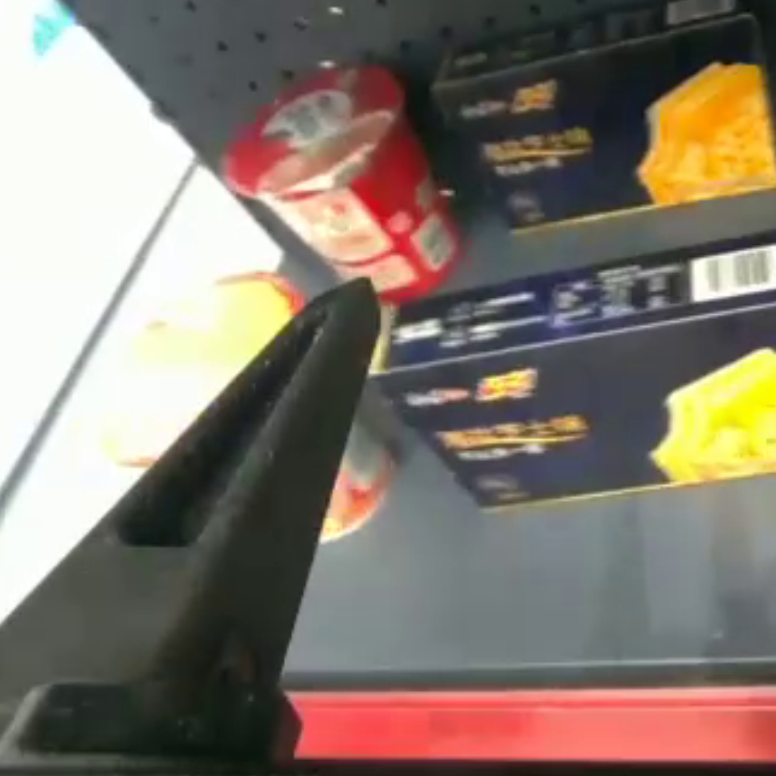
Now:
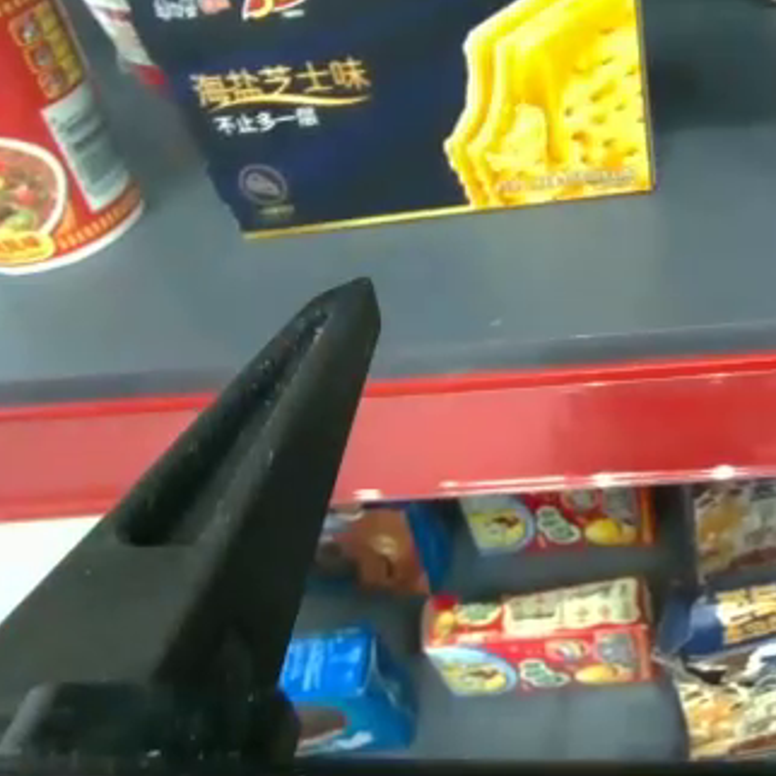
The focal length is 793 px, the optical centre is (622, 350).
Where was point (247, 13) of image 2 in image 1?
[482, 397]
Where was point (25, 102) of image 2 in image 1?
hidden
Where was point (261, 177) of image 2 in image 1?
[496, 479]
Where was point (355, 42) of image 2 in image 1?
[574, 406]
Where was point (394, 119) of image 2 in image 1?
[608, 444]
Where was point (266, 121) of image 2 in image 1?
[500, 452]
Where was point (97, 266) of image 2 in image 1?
[370, 532]
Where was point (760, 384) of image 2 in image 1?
out of view
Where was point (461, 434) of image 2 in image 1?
[690, 727]
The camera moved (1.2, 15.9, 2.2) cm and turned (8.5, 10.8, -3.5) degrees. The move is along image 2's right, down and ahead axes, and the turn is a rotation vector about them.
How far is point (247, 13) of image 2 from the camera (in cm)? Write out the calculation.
Match in image 1: (482, 397)
Lens distortion: small
Without the rotation = (482, 397) rotated by (-8.5, -10.8, 3.5) degrees = (309, 509)
Shift in y = 509 - 13 = 496 px
Pixels from centre = 509 - 350 = 159 px
Depth = (focal length × move down - pixels from centre × move ahead) / shift = (793 × 15.9 - 159 × 2.2) / 496 = (12608.7 - 349.8) / 496 = 12258.9 / 496 = 24.7 cm
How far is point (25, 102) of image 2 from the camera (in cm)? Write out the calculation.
Match in image 1: hidden, so can't triangulate
Depth ≈ 26.9 cm
